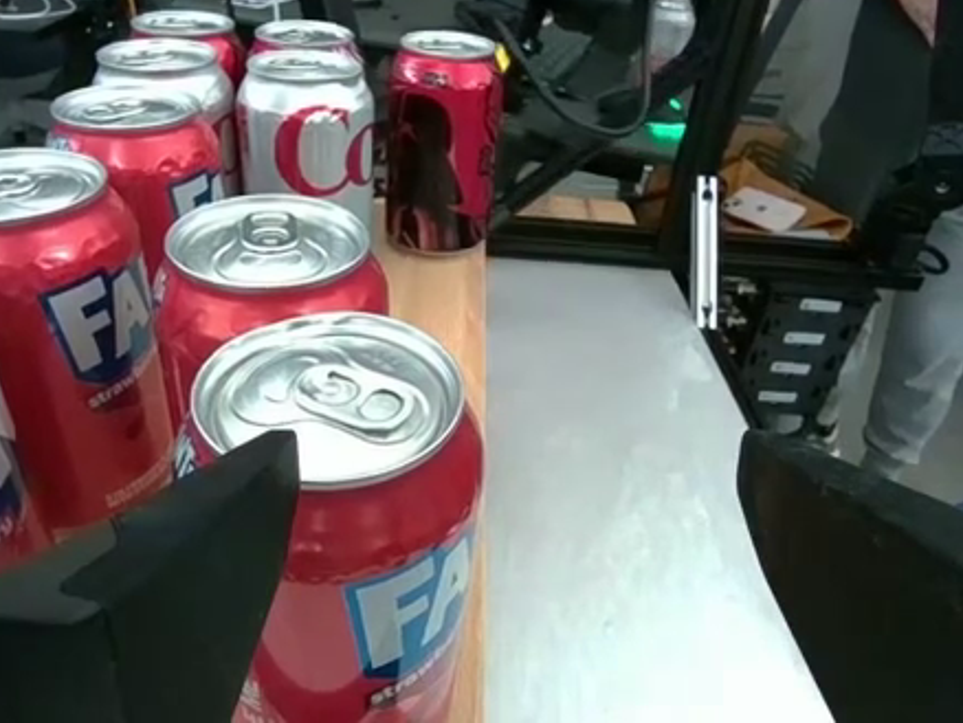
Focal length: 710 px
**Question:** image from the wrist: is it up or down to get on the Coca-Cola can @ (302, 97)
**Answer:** up

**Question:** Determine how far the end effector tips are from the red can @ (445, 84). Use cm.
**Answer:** 31.0 centimetres

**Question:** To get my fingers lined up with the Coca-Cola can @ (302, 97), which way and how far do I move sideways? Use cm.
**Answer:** left 7.8 centimetres

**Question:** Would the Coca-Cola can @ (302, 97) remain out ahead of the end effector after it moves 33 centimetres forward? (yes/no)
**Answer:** no

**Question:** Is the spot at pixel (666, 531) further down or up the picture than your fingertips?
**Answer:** down

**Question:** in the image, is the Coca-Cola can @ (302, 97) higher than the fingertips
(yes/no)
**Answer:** yes

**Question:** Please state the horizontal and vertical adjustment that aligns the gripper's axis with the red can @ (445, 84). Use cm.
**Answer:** left 1.3 centimetres and up 5.2 centimetres

